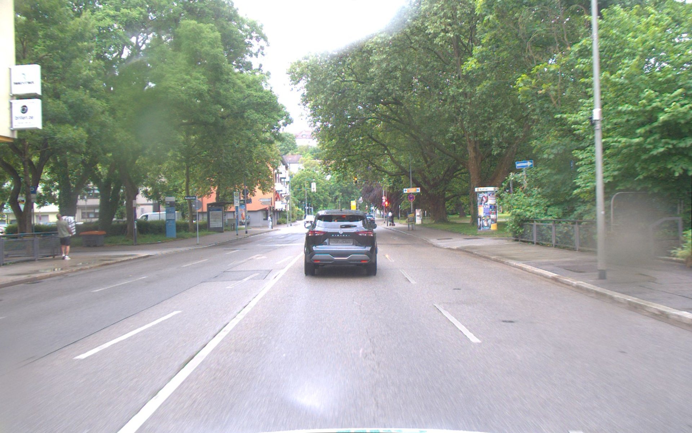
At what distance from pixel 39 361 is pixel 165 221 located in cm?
4174

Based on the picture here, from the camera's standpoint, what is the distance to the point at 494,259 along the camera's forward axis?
61.0 feet

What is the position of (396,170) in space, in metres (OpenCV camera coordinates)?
(5.57, -4.99, 71.37)

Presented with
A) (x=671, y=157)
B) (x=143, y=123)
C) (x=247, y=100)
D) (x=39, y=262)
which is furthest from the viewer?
(x=247, y=100)

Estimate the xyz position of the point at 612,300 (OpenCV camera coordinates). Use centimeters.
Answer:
(468, 149, 1046)

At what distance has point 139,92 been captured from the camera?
29817 mm

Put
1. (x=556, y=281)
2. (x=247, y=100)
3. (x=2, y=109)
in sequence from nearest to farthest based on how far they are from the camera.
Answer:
(x=556, y=281)
(x=2, y=109)
(x=247, y=100)

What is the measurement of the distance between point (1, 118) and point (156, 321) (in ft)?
39.1

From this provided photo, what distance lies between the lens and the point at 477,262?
18.3 meters

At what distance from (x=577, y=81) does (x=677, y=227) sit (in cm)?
823

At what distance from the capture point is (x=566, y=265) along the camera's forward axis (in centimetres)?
1515

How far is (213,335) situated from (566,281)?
8.42m

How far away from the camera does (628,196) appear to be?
1865 centimetres

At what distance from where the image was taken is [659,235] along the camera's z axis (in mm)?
16939

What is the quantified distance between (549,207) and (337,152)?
112 ft

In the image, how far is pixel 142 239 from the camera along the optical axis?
36.5 meters

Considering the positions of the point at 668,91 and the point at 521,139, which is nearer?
the point at 668,91

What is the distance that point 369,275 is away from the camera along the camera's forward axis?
1410 centimetres

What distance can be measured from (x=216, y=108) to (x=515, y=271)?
22818mm

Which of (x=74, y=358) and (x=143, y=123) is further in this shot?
(x=143, y=123)

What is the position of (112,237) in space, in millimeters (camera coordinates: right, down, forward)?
(-15336, 1492, 37394)

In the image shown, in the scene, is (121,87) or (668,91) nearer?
(668,91)

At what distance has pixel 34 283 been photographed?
50.2 feet
